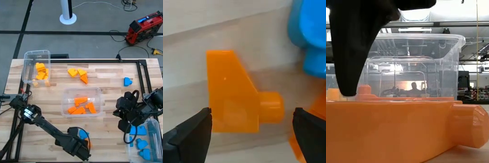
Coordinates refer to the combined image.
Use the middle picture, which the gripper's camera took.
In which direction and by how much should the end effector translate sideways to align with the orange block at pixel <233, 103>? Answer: The left/right gap between the gripper fingers and the orange block at pixel <233, 103> measures 1.4 cm to the left.
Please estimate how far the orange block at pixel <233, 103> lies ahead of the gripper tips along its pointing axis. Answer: The along-axis distance from the fingertips to the orange block at pixel <233, 103> works out to 0.6 cm.
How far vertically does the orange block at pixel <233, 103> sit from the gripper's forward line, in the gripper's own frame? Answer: In gripper coordinates, the vertical delta from the gripper's pointing axis to the orange block at pixel <233, 103> is 0.6 cm up.
